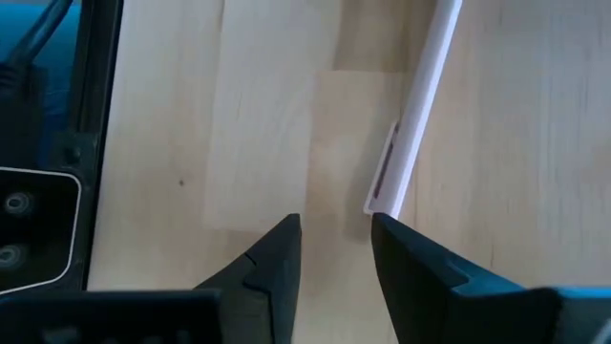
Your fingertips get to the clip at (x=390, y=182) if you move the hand 0.8 inches right, 0.4 inches up and 0.7 inches forward.
